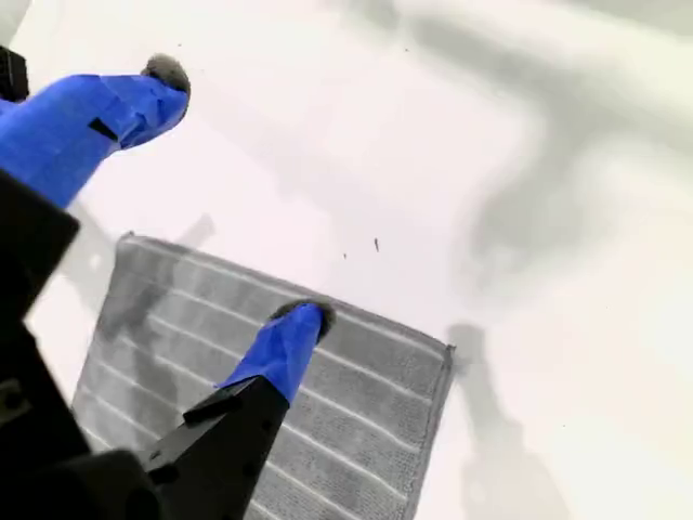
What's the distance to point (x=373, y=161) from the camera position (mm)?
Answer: 298
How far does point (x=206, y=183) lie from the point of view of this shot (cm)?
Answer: 36.5
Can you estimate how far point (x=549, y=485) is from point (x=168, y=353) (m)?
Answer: 0.255
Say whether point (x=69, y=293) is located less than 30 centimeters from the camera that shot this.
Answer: No
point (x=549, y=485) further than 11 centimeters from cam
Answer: Yes
